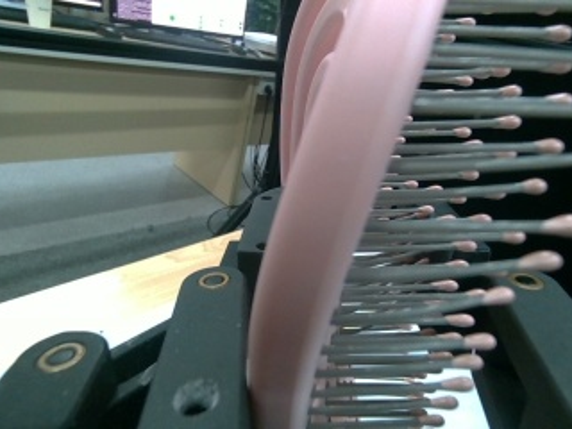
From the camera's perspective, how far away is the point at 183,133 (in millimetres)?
1694

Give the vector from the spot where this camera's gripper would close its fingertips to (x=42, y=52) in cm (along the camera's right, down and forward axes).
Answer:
(-56.1, -36.5, 78.1)

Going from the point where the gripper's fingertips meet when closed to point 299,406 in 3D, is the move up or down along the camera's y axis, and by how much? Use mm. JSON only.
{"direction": "down", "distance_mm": 25}

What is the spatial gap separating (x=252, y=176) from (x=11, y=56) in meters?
1.099

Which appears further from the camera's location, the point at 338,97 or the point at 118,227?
the point at 118,227

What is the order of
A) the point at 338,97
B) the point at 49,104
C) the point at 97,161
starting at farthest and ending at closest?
the point at 97,161 > the point at 49,104 > the point at 338,97

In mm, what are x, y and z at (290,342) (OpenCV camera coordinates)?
(1, 17, 50)

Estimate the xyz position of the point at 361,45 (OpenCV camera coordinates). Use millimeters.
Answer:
(9, -20, 45)

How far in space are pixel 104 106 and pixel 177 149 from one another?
0.359 meters

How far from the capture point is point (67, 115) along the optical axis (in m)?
1.356

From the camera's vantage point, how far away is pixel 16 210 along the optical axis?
165.3 cm

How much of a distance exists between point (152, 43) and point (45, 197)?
1059mm

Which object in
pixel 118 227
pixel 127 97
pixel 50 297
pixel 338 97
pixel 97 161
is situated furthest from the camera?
pixel 97 161

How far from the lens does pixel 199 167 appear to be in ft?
7.096

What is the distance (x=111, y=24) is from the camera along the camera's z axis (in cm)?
158.6

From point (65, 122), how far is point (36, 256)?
492 millimetres

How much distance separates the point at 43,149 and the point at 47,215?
41.9 cm

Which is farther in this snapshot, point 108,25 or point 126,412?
point 108,25

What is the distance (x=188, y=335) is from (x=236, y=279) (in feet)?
0.055

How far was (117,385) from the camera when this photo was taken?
65mm

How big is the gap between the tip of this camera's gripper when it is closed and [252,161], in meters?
1.913

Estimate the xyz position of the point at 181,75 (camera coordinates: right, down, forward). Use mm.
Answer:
(-414, -552, 1565)

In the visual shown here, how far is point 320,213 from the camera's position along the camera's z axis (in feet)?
0.152

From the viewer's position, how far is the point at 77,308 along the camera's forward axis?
40.1cm

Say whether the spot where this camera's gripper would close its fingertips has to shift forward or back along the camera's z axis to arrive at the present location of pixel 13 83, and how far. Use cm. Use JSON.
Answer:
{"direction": "forward", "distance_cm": 110.2}

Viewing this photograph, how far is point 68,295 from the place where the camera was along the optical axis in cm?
41.5

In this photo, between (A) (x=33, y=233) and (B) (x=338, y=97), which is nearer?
(B) (x=338, y=97)
